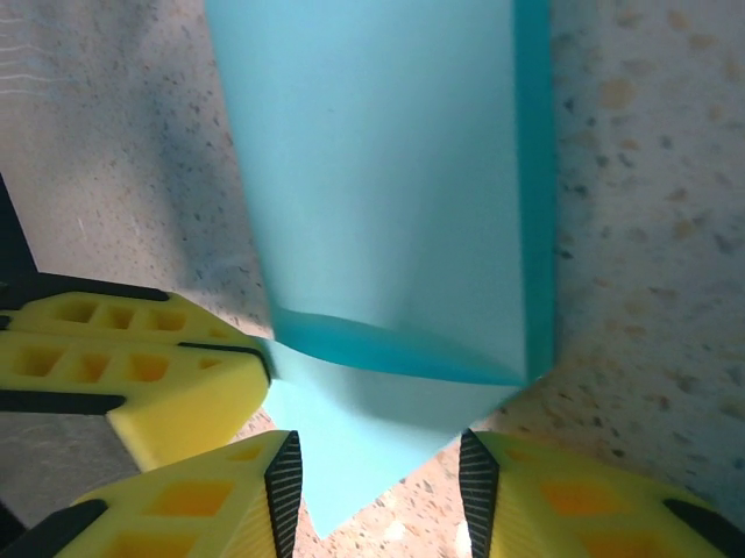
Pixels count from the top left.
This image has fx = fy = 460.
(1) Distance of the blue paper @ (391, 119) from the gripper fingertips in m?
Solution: 0.066 m.
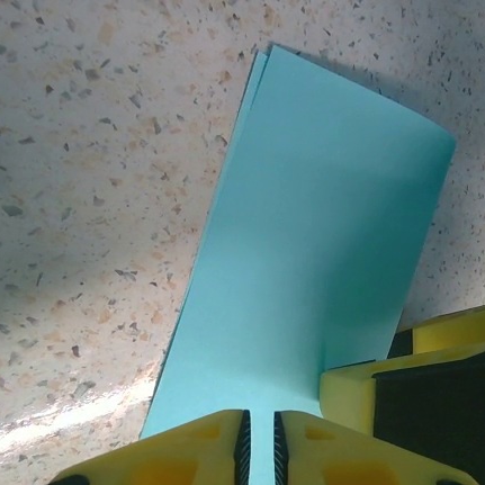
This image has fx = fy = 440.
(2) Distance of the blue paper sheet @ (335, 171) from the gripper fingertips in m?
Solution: 0.097 m.
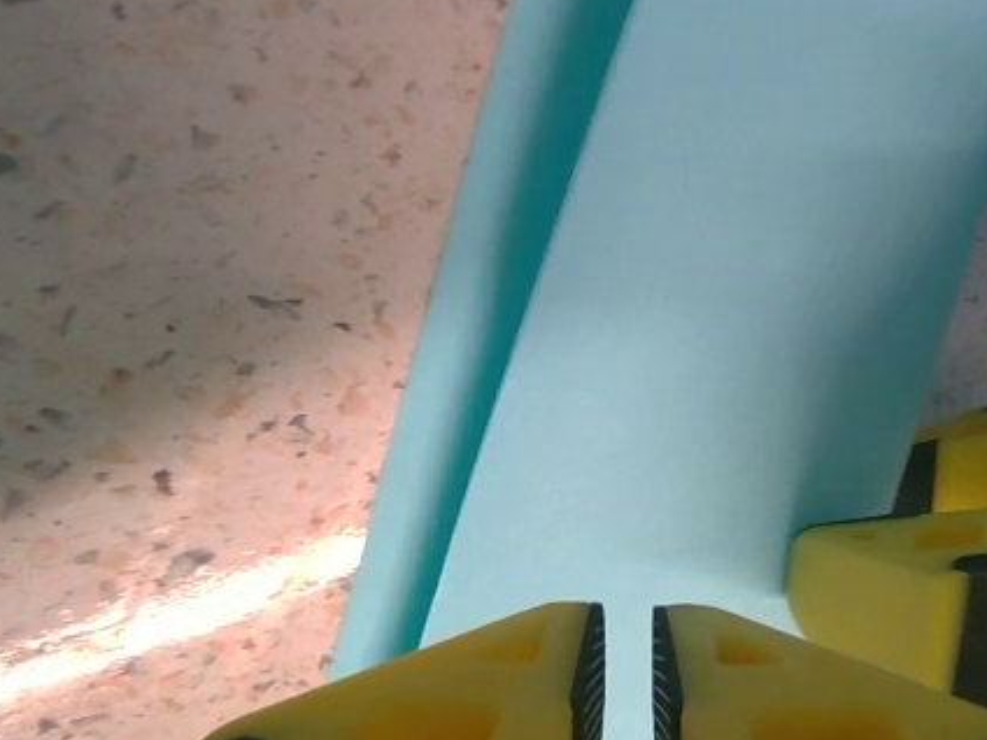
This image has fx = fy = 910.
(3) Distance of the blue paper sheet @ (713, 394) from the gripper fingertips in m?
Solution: 0.058 m.
